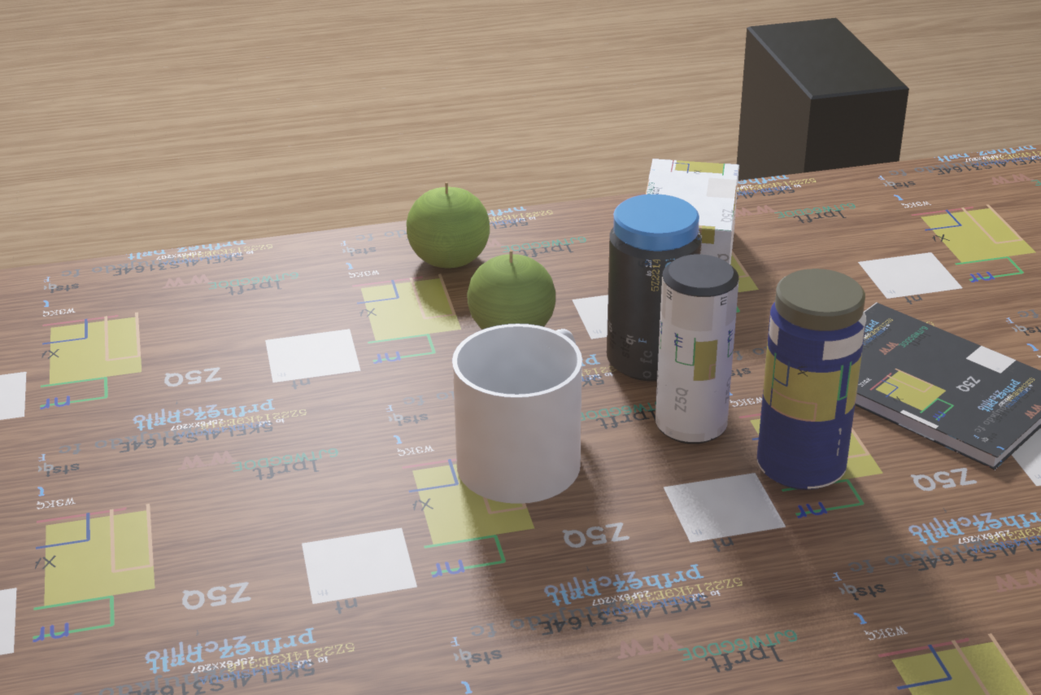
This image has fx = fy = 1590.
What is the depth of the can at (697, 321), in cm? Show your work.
True span ≈ 14.0 cm
Opposite edges: (691, 444), (701, 255)
Span in pixels = √((701 - 691)² + (444 - 255)²) = 189 px
Depth = focal length · true span / span in pixels = 1590 · 14.0 / 189 = 117.8 cm
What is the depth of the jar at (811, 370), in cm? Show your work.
True span ≈ 15.5 cm
Opposite edges: (799, 488), (823, 269)
Span in pixels = √((823 - 799)² + (488 - 269)²) = 220 px
Depth = focal length · true span / span in pixels = 1590 · 15.5 / 220 = 112.0 cm
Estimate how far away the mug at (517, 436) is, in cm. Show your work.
True span ≈ 12.7 cm
Opposite edges: (517, 324), (517, 503)
Span in pixels = 503 - 324 = 179 px
Depth = focal length · true span / span in pixels = 1590 · 12.7 / 179 = 112.8 cm
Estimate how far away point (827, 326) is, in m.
1.04
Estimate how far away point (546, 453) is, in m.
1.09
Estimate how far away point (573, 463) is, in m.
1.12
